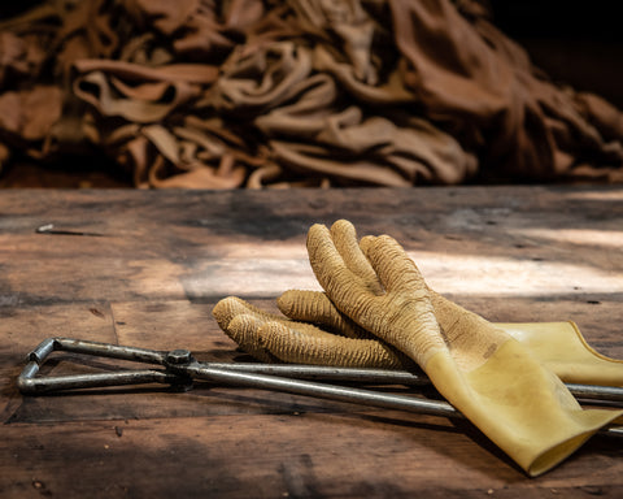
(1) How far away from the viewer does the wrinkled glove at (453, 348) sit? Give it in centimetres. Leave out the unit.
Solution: 88.5
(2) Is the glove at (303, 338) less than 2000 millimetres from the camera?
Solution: Yes.
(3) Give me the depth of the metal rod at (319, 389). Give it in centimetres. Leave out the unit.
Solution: 83.9
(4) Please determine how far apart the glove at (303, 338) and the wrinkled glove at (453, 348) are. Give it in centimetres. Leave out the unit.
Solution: 12.3
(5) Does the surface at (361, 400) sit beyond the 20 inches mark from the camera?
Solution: Yes.
